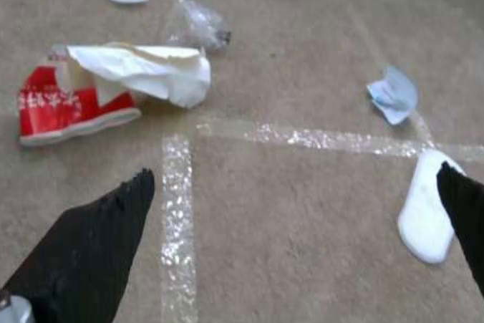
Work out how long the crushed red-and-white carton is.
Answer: 280 mm
